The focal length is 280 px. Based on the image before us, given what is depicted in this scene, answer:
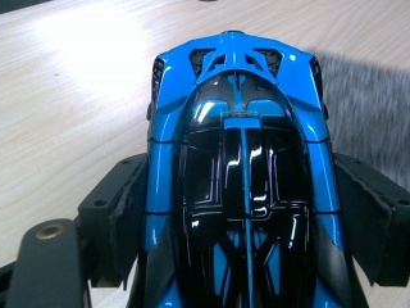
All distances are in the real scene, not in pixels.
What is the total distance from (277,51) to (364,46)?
0.285 metres

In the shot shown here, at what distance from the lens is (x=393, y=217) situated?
0.061m

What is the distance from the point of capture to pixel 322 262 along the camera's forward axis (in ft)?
0.240

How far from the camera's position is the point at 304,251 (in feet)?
0.237

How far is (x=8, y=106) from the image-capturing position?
0.236 m

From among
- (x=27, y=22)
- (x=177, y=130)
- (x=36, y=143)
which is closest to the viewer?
(x=177, y=130)

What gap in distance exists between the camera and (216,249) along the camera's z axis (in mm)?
72

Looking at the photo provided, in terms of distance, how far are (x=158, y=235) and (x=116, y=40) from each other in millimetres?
274

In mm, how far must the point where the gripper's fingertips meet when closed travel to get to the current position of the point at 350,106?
82

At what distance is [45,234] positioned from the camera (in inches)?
2.51

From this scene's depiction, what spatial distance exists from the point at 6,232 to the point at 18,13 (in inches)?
10.21

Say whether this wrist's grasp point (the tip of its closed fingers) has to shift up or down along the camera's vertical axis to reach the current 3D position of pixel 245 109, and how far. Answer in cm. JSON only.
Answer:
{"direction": "up", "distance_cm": 2.1}

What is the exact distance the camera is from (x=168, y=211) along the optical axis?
8.1 centimetres

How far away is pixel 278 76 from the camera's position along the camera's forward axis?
0.096 m

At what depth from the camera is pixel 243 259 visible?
0.231 feet

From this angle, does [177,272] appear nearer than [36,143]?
Yes

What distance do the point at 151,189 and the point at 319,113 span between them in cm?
5.8

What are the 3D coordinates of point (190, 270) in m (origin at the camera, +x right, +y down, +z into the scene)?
(-0.004, 0.030, 0.072)

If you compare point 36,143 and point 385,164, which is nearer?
point 385,164

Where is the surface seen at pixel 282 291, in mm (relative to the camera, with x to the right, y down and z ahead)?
(19, 34, 68)

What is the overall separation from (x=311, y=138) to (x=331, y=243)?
0.101ft

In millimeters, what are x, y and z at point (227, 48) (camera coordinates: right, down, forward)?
(8, -39, 102)

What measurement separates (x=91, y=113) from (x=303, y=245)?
8.37 inches

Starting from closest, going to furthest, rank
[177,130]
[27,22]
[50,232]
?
[50,232], [177,130], [27,22]

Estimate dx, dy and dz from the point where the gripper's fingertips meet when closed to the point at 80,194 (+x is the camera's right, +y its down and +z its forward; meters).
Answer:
(-0.099, 0.021, 0.082)

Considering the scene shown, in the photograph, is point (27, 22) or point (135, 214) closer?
point (135, 214)

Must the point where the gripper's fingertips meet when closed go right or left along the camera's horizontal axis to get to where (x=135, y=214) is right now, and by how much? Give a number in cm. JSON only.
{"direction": "left", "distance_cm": 3.2}
